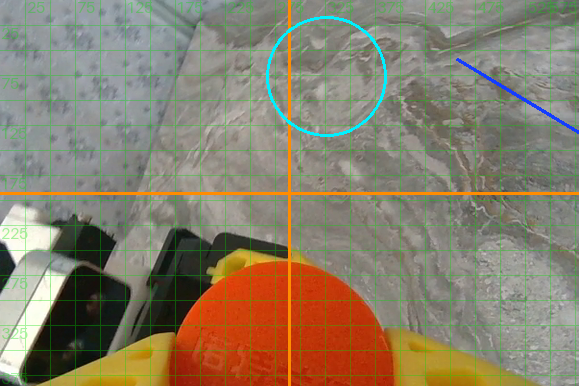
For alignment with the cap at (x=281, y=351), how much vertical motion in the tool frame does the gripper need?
up by 11 mm
